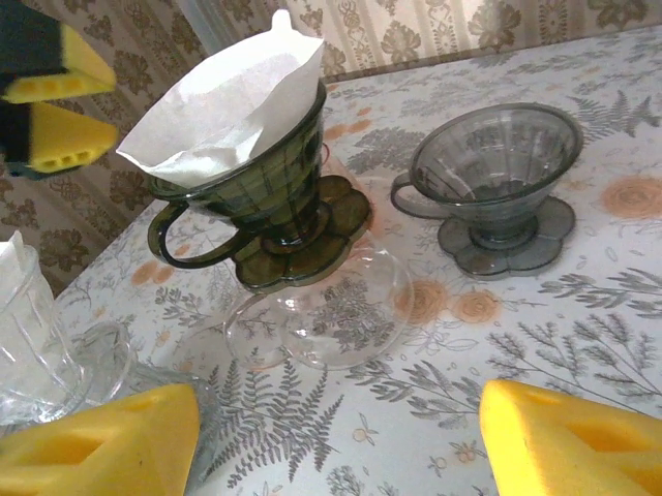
Taking depth into account, pixel 382,215 and pixel 390,307 are 0.112 meters apart.
The camera is separated from pixel 327,376 by 0.289 meters.
The camera's distance to pixel 382,215 comes out to 0.390 meters.
Pixel 152,271 sits 0.496 meters from the camera.
Relative to the camera, pixel 390,307 sits at a depth of 0.309 meters.
